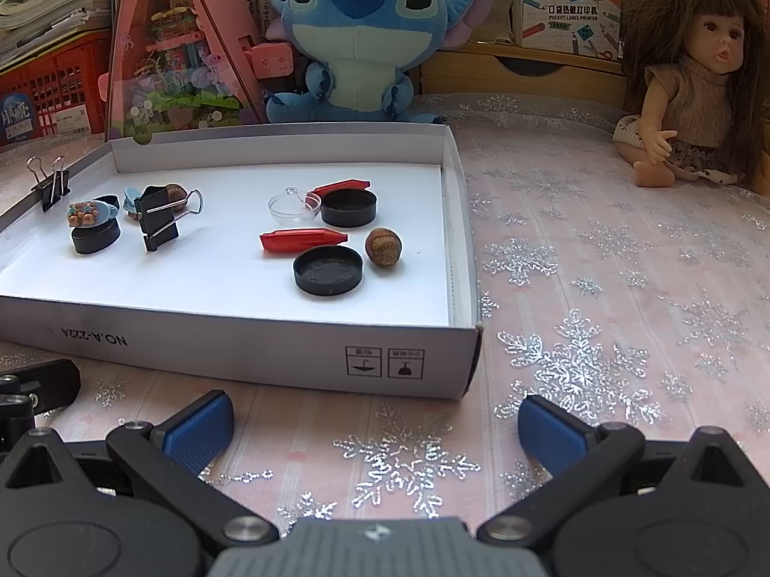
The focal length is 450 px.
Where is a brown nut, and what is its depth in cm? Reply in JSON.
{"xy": [383, 247], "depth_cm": 21.8}
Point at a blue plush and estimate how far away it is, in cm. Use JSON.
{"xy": [364, 38], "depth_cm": 33.0}
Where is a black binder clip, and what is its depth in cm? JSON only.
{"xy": [159, 213], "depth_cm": 23.7}
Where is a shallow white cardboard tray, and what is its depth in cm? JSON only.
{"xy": [265, 333], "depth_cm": 14.7}
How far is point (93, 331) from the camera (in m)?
0.16
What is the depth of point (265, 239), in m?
0.23
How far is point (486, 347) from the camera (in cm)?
18.4
